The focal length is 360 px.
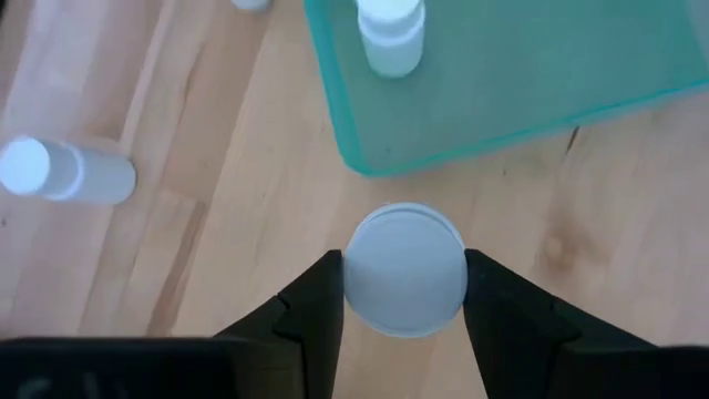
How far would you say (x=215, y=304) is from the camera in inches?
10.10

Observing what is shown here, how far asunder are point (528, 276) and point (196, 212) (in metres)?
0.238

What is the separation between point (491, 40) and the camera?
0.822ft

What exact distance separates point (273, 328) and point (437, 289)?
4.5cm

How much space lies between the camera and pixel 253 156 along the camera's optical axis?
0.263 metres

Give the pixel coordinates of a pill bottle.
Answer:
[404,269]

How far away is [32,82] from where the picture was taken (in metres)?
0.288

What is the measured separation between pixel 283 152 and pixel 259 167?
0.81 inches

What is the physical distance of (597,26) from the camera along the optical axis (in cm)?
24.4

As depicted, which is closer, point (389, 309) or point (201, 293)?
point (389, 309)

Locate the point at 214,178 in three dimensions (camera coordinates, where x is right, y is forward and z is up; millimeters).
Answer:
(-106, 265, 18)

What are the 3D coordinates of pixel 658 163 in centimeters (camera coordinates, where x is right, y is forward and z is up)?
(19.8, 23.4, 2.6)

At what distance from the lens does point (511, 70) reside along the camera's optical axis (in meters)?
0.247

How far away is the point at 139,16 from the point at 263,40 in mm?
107

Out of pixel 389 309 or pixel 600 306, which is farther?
pixel 600 306

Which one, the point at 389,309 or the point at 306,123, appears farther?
the point at 306,123

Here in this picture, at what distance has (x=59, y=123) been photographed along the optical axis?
28.2 centimetres

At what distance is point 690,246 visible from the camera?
8.96 inches
